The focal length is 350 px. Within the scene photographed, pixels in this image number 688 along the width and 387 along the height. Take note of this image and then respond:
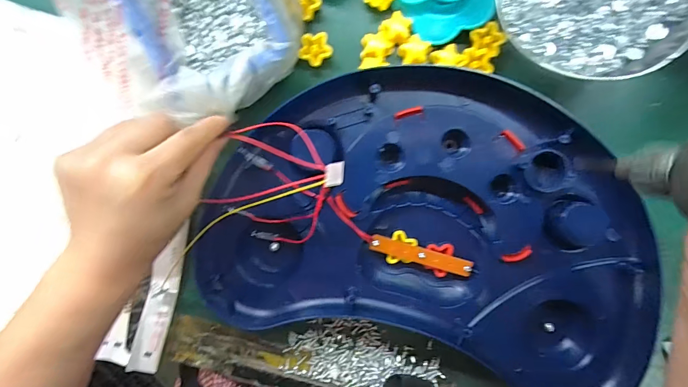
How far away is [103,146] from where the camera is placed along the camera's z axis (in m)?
0.190

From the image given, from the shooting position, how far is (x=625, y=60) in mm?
256

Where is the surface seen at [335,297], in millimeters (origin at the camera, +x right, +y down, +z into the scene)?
(-7, 84, 280)

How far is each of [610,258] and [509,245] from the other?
0.078 m

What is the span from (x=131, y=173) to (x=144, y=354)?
0.209m

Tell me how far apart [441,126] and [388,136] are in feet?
0.134

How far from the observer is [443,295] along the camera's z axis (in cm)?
28.0

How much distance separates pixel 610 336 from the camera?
0.267 metres

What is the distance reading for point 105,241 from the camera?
205 millimetres

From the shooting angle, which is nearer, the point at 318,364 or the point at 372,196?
the point at 372,196

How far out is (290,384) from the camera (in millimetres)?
315

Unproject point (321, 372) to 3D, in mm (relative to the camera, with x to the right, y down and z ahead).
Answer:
(-20, 161, 312)

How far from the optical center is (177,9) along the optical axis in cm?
26.0

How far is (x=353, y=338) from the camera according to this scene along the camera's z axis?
31.2cm

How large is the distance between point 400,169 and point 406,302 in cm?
10.8

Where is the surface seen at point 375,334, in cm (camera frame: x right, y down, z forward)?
(2.8, 12.7, 31.1)

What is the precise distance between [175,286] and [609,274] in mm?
362

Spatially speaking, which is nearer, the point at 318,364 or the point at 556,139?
the point at 556,139

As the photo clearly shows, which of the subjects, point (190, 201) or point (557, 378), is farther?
point (557, 378)

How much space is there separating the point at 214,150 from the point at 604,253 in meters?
0.303

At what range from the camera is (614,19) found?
0.251m
